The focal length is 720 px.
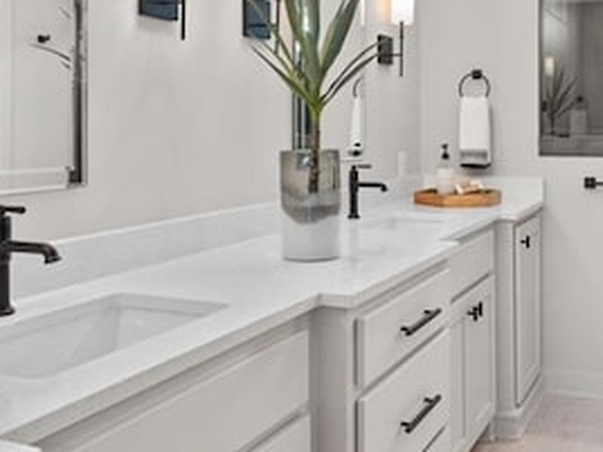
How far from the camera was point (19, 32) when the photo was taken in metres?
1.57

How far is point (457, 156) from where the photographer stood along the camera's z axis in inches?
135

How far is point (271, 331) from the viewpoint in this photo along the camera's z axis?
1.39 meters

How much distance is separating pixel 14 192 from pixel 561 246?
2422mm

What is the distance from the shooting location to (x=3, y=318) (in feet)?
4.72

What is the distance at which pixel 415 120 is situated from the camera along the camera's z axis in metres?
3.48

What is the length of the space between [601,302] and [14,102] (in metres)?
2.57

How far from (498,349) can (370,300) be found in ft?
4.58

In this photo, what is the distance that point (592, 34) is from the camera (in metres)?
3.19

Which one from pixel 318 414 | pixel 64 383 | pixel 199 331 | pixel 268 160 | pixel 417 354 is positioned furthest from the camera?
pixel 268 160

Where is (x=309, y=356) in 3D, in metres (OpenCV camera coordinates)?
(0.02, 0.26, 1.52)

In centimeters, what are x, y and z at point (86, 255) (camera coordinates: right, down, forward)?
(-46, 6, 173)

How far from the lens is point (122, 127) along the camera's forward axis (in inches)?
72.0

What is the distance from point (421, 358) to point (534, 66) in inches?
76.2

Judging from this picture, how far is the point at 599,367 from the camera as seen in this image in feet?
10.4

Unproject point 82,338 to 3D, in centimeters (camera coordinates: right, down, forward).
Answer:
(-42, 21, 154)

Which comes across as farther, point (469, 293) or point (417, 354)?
point (469, 293)

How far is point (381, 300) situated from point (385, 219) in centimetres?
111

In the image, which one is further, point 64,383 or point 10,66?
point 10,66

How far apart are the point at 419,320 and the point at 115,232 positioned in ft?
2.48

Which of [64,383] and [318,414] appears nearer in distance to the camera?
[64,383]

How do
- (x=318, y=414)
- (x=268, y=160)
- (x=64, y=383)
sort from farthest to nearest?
(x=268, y=160) > (x=318, y=414) > (x=64, y=383)

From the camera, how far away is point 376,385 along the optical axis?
1.62 m
